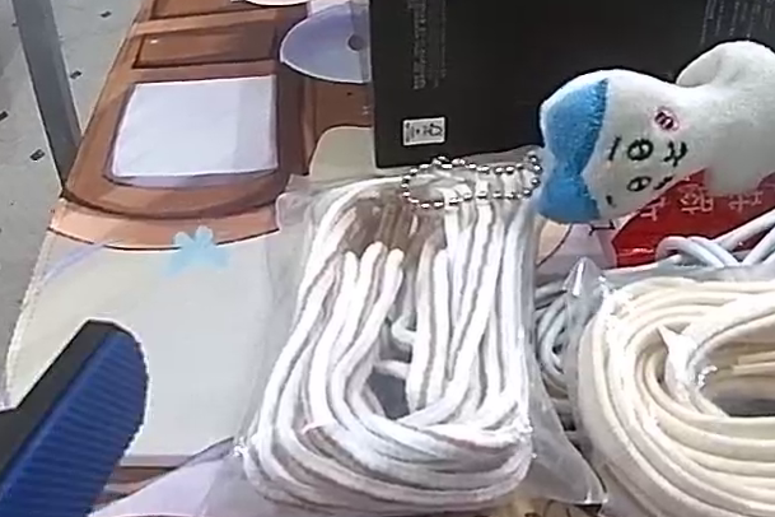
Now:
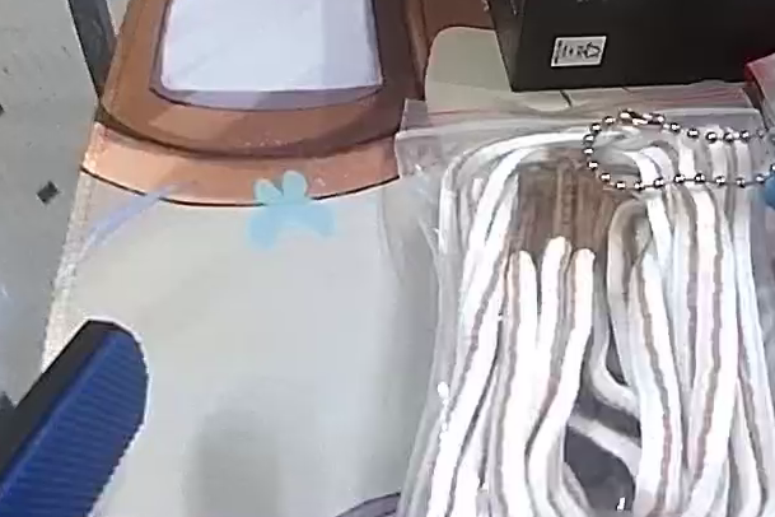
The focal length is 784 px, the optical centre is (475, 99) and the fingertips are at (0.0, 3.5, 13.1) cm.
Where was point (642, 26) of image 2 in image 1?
[473, 106]
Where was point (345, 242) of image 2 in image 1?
[235, 271]
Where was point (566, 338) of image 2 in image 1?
[373, 304]
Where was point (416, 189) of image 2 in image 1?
[292, 234]
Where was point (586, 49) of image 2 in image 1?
[429, 129]
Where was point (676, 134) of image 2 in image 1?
[477, 173]
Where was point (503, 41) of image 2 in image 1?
[374, 133]
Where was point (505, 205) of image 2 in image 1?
[341, 225]
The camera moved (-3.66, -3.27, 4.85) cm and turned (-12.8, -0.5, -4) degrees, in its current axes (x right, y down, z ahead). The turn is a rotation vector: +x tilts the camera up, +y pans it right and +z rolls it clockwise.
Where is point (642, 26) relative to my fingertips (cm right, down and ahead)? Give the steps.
Same point in image 1: (473, 106)
Lens distortion: small
Without the rotation = (473, 106) rotated by (12.8, 0.5, 4) degrees = (486, -72)
Disparity in x = 486 - 642 = -156 px
Pixels from centre = 486 - 475 = 11 px
Depth = (focal length × move right - pixels from centre × move ahead) / disparity = (784 × (-3.66) - 11 × 4.85) / (-156) = (-2869.44 - 53.35) / (-156) = -2922.79 / (-156) = 18.7 cm
Right of the camera = (x - centre x) × depth / focal length = (642 - 475) × 18.7 / 784 = 4.0 cm
Down from the camera = (y - centre y) × depth / focal length = (26 - 99) × 18.7 / 784 = -1.7 cm
Offset = (right, down, depth) - fingertips = (4.0, -1.7, 18.7) - (0.0, 3.5, 13.1) = (4.0, -5.2, 5.6) cm
Between the fingers? no
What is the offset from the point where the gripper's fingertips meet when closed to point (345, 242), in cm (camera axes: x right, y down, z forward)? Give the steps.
Same point in image 1: (235, 271)
Lens distortion: small
Without the rotation = (235, 271) rotated by (12.8, 0.5, 4) degrees = (242, 77)
Disparity in y = 77 - 242 = -165 px
Pixels from centre = 77 - 99 = -22 px
Depth = (focal length × move down - pixels from centre × move ahead) / disparity = (784 × (-3.27) - (-22) × 4.85) / (-165) = (-2563.68 - (-106.7)) / (-165) = -2456.98 / (-165) = 14.9 cm
Right of the camera = (x - centre x) × depth / focal length = (345 - 475) × 14.9 / 784 = -2.5 cm
Down from the camera = (y - centre y) × depth / focal length = (242 - 99) × 14.9 / 784 = 2.7 cm
Offset = (right, down, depth) - fingertips = (-2.5, 2.7, 14.9) - (0.0, 3.5, 13.1) = (-2.5, -0.8, 1.8) cm
Between the fingers? no
